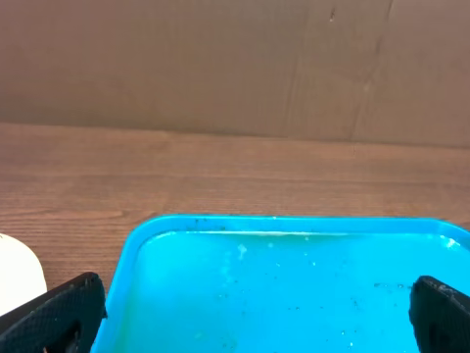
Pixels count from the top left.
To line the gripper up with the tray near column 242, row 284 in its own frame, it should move 15 mm left and 154 mm down.
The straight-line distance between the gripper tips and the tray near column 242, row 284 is 220 mm.
